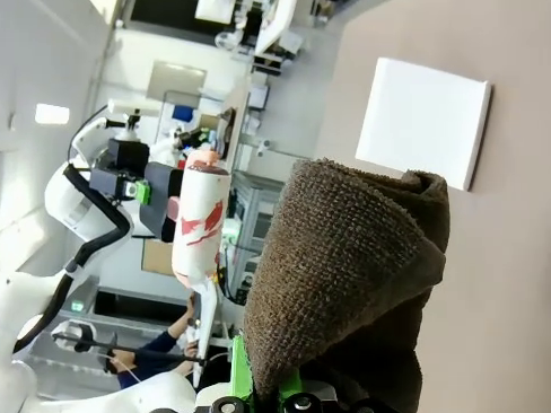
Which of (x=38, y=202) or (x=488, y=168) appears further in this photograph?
(x=38, y=202)

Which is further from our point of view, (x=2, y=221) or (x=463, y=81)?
(x=2, y=221)

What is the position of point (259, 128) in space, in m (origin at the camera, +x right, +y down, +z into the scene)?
(-0.222, -1.101, 5.717)

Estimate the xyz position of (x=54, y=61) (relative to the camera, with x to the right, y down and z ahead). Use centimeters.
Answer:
(-225.6, -155.1, 368.6)

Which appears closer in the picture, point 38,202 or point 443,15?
point 443,15

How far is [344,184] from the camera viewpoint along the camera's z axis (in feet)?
0.401

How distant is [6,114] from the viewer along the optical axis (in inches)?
112.08

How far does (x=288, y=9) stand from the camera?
140.5 cm

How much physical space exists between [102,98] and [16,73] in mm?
2524

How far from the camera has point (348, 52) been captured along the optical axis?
741 millimetres

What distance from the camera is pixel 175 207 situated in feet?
1.460

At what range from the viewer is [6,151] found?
9.849 ft

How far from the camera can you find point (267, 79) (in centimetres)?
571.7

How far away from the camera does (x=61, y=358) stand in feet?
13.209

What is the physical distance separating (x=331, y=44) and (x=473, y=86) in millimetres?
3524

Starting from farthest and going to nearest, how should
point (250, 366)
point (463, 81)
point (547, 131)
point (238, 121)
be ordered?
point (238, 121)
point (463, 81)
point (547, 131)
point (250, 366)

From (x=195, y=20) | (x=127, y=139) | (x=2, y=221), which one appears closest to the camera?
(x=127, y=139)

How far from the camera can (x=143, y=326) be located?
533.2 centimetres

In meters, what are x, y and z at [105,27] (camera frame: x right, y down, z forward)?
(-2.365, -2.593, 5.165)

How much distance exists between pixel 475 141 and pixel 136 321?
5.858m

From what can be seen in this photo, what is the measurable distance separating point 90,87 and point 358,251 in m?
5.960

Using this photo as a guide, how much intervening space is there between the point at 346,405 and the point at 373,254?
0.048m

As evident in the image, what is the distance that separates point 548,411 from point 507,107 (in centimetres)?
25.6
